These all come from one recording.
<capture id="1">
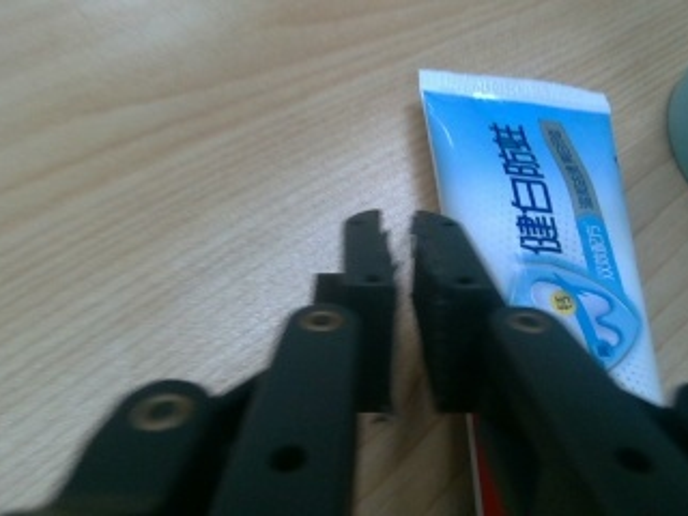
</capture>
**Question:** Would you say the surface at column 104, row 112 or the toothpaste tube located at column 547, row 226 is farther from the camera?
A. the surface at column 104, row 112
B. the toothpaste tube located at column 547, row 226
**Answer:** A

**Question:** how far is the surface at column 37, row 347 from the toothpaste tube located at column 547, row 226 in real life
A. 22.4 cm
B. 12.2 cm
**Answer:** B

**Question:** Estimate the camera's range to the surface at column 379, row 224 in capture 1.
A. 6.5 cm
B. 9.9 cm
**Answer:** B

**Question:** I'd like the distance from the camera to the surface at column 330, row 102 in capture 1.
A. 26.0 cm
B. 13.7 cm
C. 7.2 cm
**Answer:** B

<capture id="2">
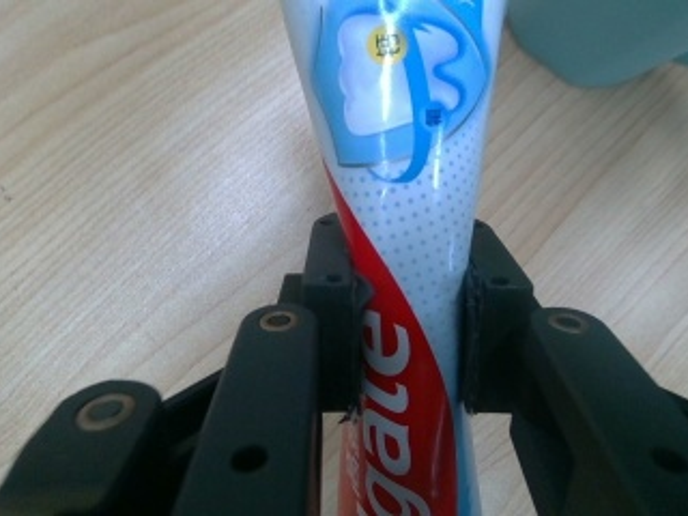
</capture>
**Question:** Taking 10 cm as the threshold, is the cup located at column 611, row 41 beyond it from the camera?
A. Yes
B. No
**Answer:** A

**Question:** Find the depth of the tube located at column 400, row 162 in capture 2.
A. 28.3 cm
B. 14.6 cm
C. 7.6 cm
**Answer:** C

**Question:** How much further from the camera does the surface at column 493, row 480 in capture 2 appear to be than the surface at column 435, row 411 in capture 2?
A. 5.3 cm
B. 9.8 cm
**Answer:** B

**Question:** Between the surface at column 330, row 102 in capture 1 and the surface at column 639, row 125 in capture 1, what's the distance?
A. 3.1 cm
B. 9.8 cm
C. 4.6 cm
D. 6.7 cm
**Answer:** B

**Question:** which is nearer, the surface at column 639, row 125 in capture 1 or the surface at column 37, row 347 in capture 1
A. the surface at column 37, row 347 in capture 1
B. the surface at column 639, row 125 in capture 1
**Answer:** A

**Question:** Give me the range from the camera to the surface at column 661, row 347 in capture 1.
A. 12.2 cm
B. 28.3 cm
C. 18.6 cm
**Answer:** A

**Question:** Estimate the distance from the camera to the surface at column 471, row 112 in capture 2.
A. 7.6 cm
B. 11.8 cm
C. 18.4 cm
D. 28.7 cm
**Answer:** A

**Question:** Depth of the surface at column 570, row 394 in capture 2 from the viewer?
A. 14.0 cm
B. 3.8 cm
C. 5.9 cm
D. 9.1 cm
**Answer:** C

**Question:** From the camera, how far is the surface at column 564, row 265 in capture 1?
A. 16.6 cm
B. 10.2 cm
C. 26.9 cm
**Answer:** B

